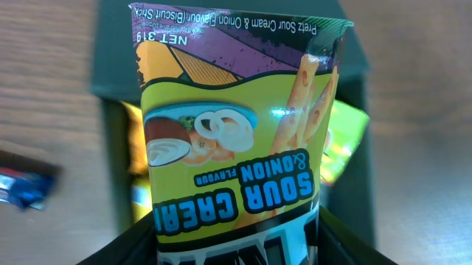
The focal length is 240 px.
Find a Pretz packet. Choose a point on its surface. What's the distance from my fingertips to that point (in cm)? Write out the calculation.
Where the fingertips would meet: at (235, 217), depth ≈ 9.5 cm
Pretz packet: at (238, 74), depth ≈ 6.7 cm
Forward = object depth - fingertip depth = 6.7 - 9.5 = -2.8 cm
Right of the fingertips ≈ 0.1 cm
Down from the fingertips ≈ -5.0 cm
Straight-line distance = √(forward² + right² + down²) = √((-2.8)² + 0.1² + (-5.0)²) = 5.7 cm
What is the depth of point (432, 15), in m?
0.282
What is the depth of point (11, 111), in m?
0.215
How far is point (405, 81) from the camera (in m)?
0.279
